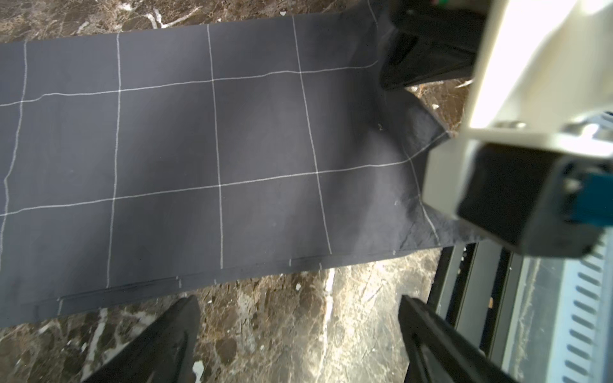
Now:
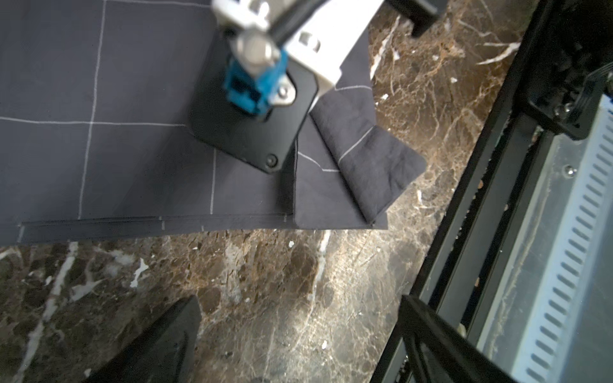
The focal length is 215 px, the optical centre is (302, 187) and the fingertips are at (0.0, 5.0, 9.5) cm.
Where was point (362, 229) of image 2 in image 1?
[365, 263]
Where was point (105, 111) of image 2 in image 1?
[124, 187]
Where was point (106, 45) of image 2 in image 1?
[123, 130]
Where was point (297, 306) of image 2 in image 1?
[310, 348]
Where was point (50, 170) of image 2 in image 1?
[82, 246]
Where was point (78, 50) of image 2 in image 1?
[99, 138]
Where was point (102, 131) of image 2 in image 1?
[123, 204]
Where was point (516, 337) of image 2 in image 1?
[541, 360]
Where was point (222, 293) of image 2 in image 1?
[237, 343]
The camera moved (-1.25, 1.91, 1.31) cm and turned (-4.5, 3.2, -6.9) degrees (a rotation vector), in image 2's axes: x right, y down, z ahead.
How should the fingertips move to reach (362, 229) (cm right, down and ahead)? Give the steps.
Match in image 1: (365, 263)
Lens distortion: small, but non-square pixels can throw off triangulation
Depth ~ 17.3 cm
Right of the camera ~ 4.8 cm
Down from the camera ~ 3.2 cm
From the fingertips = (right, down, depth) - fingertips = (4.8, 3.2, 17.3) - (0.0, 5.0, 9.5) = (4.8, -1.8, 7.8) cm
Between the fingers? no
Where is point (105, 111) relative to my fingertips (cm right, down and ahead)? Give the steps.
Match in image 1: (124, 187)
Lens distortion: small, but non-square pixels can throw off triangulation
Depth ~ 15.1 cm
Right of the camera ~ -13.9 cm
Down from the camera ~ -5.0 cm
From the fingertips = (right, down, depth) - fingertips = (-13.9, -5.0, 15.1) - (0.0, 5.0, 9.5) = (-13.9, -10.0, 5.6) cm
Between the fingers? no
